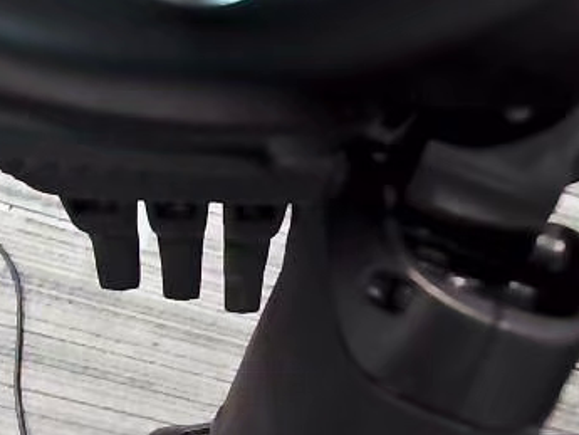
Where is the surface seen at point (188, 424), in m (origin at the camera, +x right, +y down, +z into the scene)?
(-0.118, 0.241, 0.557)

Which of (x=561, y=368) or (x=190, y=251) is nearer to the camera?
(x=561, y=368)

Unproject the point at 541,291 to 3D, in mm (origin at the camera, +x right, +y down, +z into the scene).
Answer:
(30, 9, 63)

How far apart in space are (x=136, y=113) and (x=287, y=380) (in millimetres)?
43

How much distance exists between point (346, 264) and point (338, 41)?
1.06 inches

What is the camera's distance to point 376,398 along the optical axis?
6.3cm

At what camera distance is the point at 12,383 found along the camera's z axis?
52.7cm

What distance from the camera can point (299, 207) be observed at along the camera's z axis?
0.08 metres

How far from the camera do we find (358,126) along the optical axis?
0.06m

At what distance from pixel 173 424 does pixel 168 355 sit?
81mm

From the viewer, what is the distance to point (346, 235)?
6.6cm

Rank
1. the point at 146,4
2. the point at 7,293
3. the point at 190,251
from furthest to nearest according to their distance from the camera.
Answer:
the point at 7,293 → the point at 190,251 → the point at 146,4

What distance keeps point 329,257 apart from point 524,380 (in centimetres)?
2.7

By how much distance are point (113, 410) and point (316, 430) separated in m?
0.55

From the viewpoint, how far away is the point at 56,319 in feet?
1.84

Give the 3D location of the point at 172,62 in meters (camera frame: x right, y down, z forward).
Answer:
(-0.011, -0.014, 0.049)

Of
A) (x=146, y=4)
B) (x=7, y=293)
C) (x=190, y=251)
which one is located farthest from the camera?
(x=7, y=293)

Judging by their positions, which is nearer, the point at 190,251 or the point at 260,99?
the point at 260,99

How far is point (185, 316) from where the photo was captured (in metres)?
0.60

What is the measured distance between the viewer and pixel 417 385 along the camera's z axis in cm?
6.2

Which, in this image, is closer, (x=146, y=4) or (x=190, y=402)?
(x=146, y=4)

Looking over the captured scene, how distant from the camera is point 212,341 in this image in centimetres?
59.8

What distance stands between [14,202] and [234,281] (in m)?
0.54
